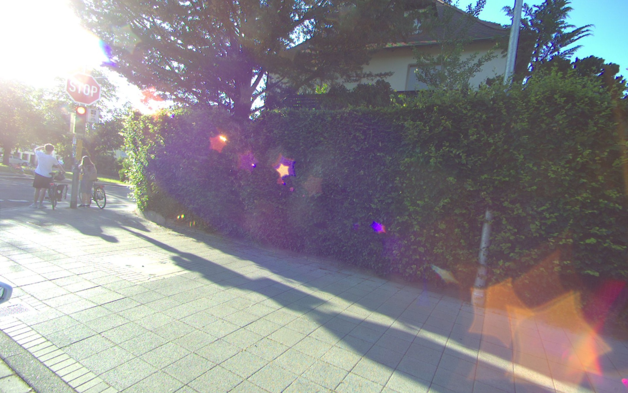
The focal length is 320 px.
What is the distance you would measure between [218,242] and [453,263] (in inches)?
191

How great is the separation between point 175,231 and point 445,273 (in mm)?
6266

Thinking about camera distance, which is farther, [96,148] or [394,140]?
[96,148]

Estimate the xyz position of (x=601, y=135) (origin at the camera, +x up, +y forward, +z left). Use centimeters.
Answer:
(86, 409, -363)

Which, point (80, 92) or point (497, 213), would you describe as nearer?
point (497, 213)

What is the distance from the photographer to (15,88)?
25.9 metres

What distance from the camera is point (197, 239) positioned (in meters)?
7.30

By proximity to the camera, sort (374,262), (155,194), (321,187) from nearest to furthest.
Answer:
1. (374,262)
2. (321,187)
3. (155,194)

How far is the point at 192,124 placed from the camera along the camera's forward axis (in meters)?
7.63

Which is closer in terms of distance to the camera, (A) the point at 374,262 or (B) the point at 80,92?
(A) the point at 374,262

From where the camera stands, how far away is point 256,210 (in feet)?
22.4

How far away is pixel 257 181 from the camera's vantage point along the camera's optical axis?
673 centimetres

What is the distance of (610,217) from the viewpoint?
403 cm

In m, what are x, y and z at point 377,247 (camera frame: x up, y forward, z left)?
(-0.71, 5.63, -1.09)

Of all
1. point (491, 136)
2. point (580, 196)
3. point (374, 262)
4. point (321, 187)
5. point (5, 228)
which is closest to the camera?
point (580, 196)

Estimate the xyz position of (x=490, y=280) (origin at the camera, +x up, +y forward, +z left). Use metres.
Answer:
(-1.07, 4.76, -2.58)

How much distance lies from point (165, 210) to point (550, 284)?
843 centimetres

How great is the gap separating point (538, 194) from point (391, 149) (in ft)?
7.11

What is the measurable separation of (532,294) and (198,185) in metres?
6.84

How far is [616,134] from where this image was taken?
4.00 m

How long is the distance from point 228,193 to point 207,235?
1307 millimetres

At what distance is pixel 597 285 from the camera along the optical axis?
4592 millimetres

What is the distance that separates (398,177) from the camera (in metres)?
5.36
